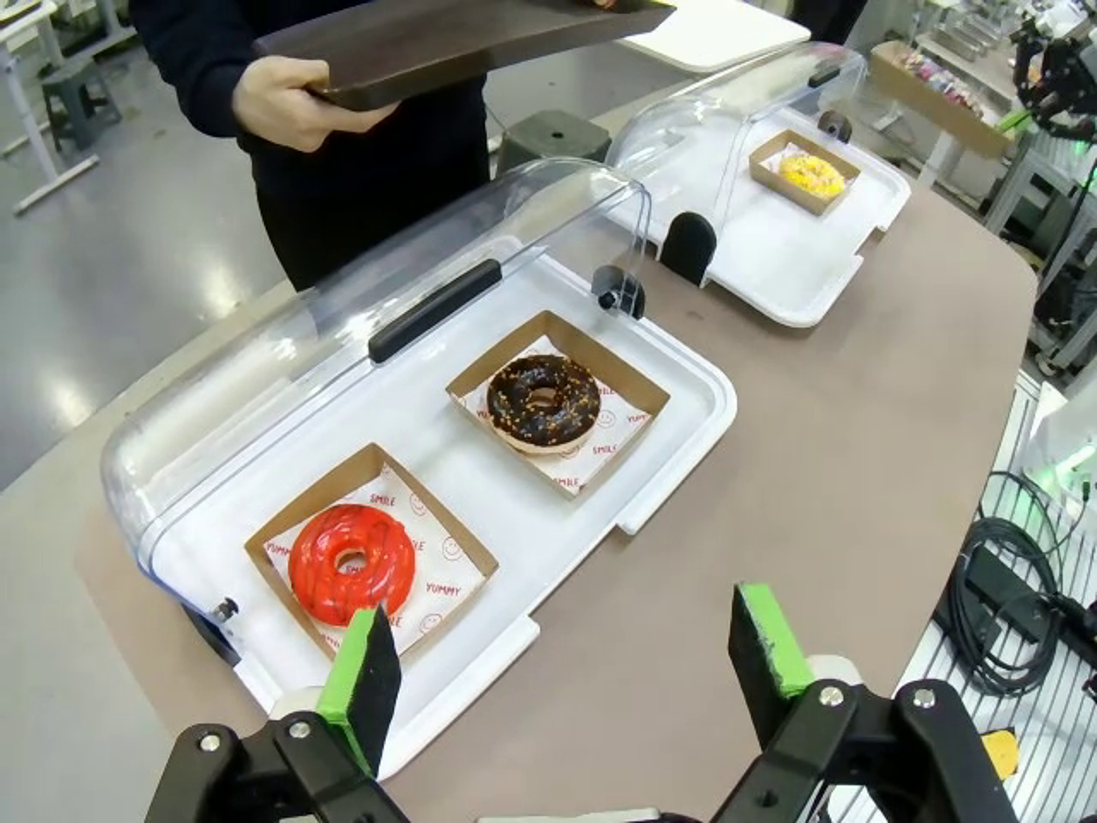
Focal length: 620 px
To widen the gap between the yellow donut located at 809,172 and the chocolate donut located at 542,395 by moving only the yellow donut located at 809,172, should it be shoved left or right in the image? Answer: right
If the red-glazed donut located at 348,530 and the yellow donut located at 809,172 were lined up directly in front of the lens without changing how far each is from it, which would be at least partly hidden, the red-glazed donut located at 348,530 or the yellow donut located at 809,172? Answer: the yellow donut
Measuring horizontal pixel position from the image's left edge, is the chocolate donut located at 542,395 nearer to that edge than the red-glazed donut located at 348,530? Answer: no
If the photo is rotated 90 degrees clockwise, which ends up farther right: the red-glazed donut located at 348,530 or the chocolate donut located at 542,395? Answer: the chocolate donut
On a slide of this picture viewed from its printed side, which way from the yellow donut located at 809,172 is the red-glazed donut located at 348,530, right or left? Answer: left
